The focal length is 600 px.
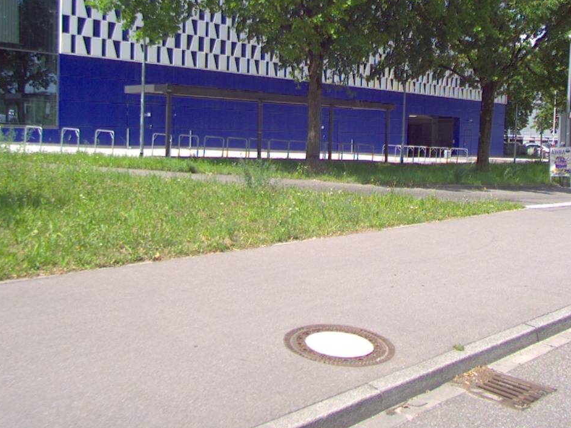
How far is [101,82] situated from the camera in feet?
85.4

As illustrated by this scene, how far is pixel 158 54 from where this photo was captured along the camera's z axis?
1097 inches

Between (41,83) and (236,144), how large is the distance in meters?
12.7

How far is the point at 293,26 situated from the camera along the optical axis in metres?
16.3

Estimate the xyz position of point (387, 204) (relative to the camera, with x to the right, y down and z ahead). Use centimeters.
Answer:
(178, -16, 1058)

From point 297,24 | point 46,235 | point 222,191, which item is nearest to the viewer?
point 46,235

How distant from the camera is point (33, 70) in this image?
34.4 meters

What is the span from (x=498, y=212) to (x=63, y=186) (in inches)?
294

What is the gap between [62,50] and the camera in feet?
80.4

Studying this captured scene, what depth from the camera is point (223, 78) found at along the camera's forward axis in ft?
101

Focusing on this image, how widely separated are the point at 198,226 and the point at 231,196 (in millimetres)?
2561

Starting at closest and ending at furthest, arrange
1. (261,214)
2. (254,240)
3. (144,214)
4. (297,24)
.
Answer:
(254,240), (144,214), (261,214), (297,24)

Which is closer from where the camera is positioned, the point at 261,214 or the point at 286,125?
the point at 261,214

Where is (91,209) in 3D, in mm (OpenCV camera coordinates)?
(-2476, -64, 7640)

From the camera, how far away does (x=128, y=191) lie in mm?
9397

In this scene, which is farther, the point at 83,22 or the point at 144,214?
the point at 83,22

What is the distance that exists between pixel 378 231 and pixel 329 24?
30.3 ft

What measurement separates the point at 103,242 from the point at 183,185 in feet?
14.3

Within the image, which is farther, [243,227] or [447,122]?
[447,122]

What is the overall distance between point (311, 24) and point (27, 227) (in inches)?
443

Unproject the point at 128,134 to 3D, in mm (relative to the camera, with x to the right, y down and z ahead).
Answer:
(-7093, -3448, 26778)

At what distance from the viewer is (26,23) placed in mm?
30980

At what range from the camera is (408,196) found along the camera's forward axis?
1148 cm
